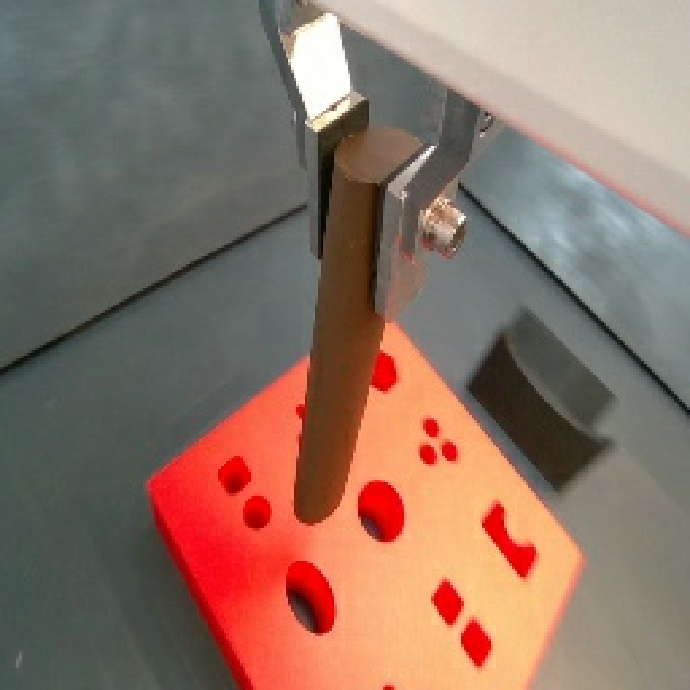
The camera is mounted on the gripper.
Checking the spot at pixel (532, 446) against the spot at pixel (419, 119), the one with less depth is the spot at pixel (532, 446).
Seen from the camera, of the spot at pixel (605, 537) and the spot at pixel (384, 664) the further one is the spot at pixel (605, 537).
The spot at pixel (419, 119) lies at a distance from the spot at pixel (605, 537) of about 49.3 centimeters.
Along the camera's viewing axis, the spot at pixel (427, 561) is 29.1 centimeters out.
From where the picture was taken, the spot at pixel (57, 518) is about 29.3 centimeters away.
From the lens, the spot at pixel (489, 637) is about 27.6 centimeters away.
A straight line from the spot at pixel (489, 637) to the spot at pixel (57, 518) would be 30.1 centimeters long.
